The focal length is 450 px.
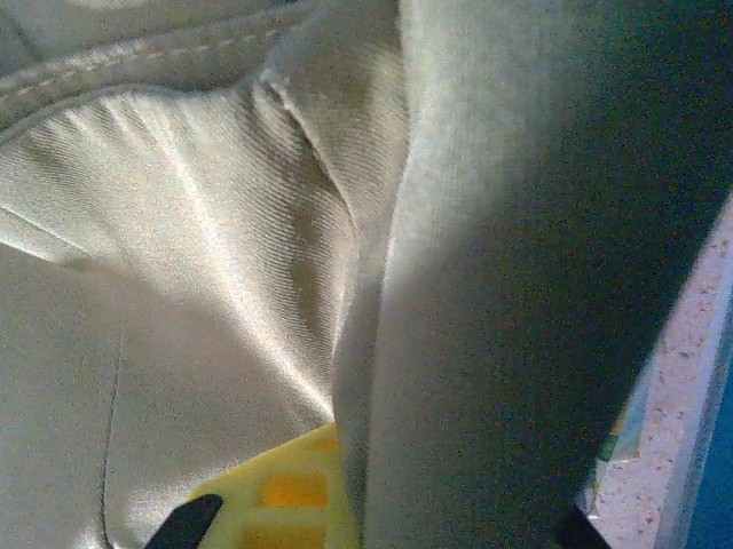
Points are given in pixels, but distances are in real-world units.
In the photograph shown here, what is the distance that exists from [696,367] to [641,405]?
0.027 meters

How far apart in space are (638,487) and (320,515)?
0.198 meters

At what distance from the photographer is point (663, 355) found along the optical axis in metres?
0.185

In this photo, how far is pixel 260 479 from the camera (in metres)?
0.068

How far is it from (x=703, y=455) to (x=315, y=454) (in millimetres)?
202

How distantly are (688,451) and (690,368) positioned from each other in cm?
3.9

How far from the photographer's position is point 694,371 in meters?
0.186

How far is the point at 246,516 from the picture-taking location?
5.9 cm

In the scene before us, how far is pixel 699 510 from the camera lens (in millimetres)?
200

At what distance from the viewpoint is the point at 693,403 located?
0.189m

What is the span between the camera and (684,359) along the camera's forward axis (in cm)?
18.5

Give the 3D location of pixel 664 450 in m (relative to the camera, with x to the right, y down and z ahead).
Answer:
(0.130, 0.075, 0.194)

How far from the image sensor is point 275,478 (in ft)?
0.229

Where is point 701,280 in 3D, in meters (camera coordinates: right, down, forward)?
(0.134, 0.001, 0.178)

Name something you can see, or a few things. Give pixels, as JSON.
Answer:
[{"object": "olive-tan skirt", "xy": [230, 251]}]
